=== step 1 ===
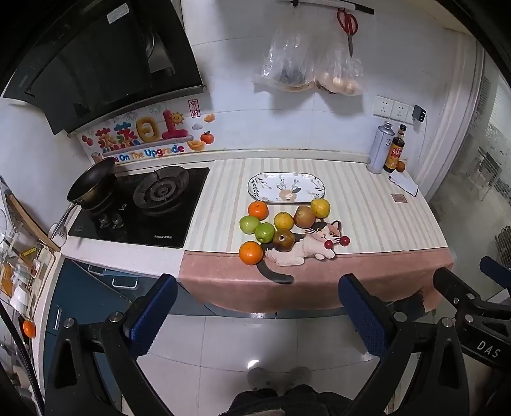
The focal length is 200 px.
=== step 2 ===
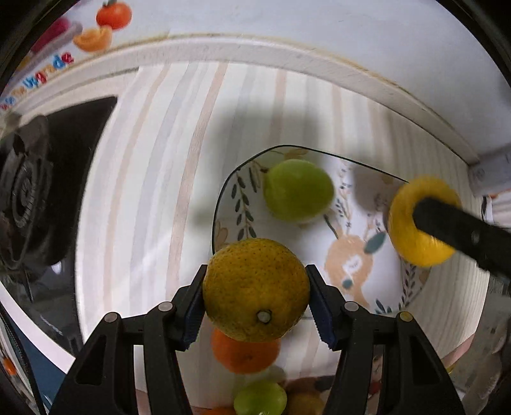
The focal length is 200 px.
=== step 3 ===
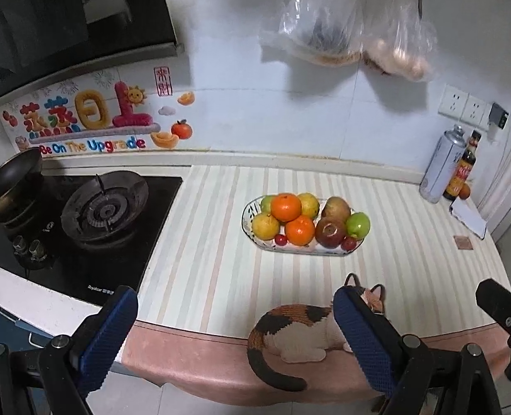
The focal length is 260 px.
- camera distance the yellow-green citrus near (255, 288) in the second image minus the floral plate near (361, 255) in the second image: -11.5cm
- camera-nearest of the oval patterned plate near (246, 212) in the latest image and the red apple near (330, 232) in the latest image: The red apple
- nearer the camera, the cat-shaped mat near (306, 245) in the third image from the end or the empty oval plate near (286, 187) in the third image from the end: The cat-shaped mat
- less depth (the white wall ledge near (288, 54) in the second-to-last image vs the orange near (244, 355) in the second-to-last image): The orange
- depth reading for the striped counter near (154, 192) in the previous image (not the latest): 18.5cm
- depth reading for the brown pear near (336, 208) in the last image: 53.6cm
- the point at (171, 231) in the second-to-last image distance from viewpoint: 18.3cm
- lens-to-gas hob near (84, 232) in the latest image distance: 51.6cm
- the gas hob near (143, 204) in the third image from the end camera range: 66.3cm
